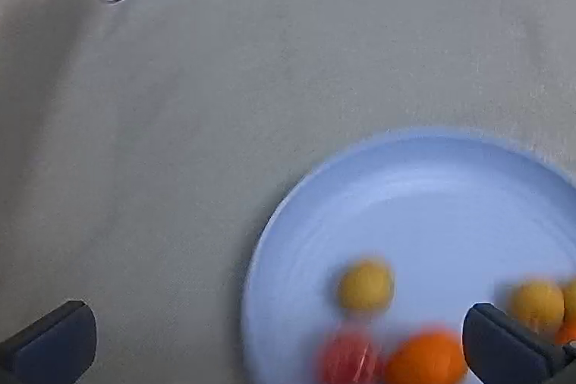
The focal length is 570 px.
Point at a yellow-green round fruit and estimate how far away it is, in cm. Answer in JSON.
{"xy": [365, 289], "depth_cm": 26.3}
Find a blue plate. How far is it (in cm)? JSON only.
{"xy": [466, 214], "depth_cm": 29.7}
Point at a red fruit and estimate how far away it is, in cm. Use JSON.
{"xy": [347, 368], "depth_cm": 23.8}
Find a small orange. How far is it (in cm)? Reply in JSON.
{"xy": [423, 368], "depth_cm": 23.1}
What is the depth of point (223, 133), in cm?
35.0
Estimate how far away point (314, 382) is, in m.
0.246
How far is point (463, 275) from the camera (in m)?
0.278
